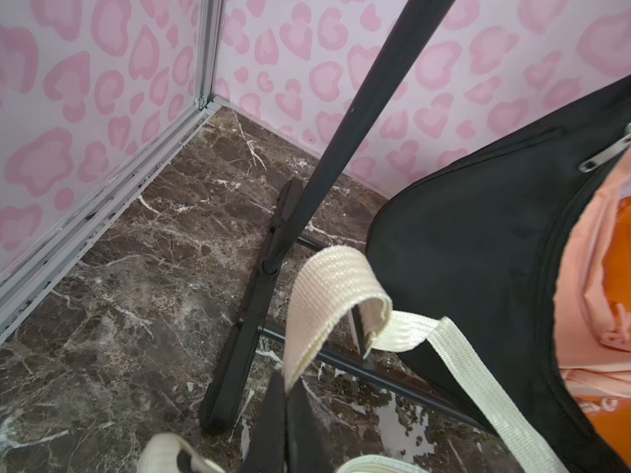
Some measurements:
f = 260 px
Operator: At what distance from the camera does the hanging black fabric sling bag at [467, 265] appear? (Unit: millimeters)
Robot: 275 millimeters
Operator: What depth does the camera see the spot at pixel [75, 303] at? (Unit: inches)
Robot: 11.3 inches
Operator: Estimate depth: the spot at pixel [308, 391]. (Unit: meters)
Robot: 0.358 meters
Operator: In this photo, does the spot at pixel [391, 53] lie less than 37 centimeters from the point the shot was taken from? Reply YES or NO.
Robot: YES
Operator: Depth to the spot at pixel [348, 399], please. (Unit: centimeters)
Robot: 37.7 centimeters
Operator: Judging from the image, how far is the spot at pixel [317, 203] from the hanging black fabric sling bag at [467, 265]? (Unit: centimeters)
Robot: 15.5 centimeters
